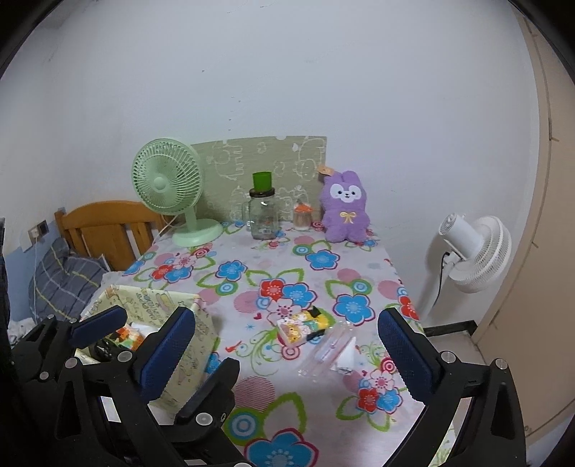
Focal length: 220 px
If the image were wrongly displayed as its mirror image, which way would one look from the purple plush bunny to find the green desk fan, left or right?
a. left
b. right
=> b. right
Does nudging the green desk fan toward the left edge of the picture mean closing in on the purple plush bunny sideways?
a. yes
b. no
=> b. no
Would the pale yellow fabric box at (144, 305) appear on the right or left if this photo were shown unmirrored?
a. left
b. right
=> a. left
